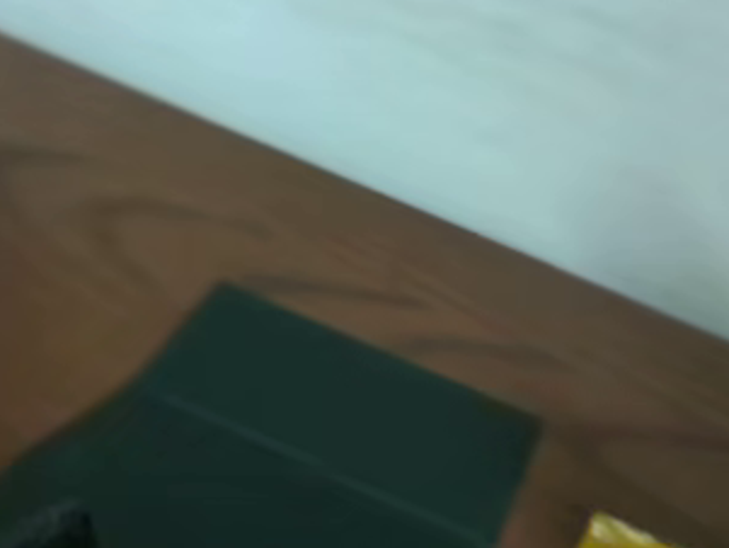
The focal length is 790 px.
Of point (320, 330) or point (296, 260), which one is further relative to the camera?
point (296, 260)

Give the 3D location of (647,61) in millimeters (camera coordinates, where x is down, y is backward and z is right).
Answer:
(-112, -400, 150)

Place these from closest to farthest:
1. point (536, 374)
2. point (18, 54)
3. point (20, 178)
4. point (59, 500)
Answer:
point (59, 500) → point (536, 374) → point (20, 178) → point (18, 54)

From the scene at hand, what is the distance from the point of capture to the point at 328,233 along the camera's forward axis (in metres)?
0.49

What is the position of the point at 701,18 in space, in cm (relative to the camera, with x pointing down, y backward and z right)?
(-12.8, -37.3, 16.8)

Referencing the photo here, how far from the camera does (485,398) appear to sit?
0.42 m

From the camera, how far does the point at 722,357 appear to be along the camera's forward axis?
438mm

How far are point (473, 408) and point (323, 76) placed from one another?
236 mm

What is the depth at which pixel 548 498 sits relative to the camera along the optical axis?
38.2 cm

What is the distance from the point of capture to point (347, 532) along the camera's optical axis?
0.36 metres

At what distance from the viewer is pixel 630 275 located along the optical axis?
1.555 ft

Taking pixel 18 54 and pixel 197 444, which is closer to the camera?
pixel 197 444

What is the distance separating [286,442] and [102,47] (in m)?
0.35

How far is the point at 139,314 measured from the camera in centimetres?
44.9

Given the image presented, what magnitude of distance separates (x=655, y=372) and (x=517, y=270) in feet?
0.34

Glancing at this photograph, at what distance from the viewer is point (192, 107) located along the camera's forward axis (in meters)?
0.58

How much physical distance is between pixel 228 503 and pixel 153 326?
12.5cm

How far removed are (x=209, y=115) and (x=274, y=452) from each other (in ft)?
0.93

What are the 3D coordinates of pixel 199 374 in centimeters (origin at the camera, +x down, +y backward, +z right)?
(5.2, -42.2, -8.3)

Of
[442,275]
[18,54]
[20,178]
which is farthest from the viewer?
[18,54]

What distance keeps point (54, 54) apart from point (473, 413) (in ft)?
1.34

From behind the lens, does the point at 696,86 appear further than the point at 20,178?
No

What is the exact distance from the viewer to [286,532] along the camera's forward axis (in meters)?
0.35
